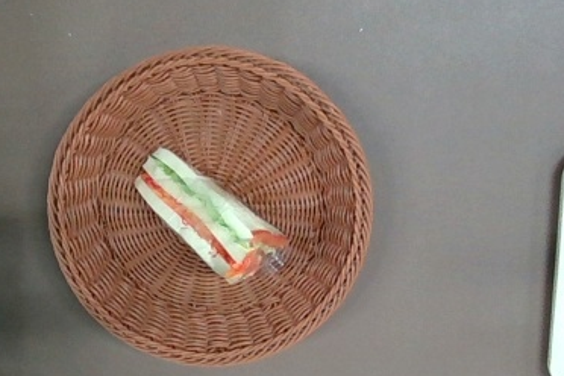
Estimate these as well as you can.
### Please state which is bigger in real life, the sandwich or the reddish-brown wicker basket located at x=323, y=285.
reddish-brown wicker basket

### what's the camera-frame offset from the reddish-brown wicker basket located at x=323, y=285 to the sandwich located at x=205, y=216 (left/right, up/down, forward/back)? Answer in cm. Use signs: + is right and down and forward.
[-11.0, -6.0, -7.3]

